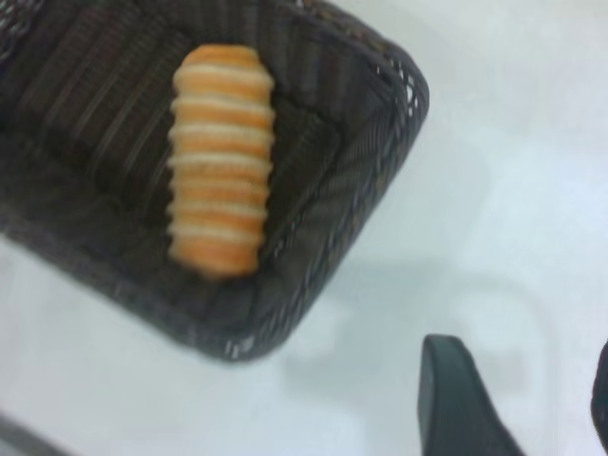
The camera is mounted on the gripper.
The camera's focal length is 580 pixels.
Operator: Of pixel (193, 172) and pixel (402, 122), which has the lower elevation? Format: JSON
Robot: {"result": "pixel (193, 172)"}
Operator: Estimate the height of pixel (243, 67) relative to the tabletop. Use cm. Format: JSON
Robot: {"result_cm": 5.1}
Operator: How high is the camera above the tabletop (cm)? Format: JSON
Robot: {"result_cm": 39.9}
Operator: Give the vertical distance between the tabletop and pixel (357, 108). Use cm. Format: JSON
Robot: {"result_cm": 5.4}
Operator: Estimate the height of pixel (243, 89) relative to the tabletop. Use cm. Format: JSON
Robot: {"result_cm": 5.4}
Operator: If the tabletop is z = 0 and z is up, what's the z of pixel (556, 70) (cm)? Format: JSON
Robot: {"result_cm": 0.0}
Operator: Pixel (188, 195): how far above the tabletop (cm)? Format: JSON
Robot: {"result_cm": 5.6}
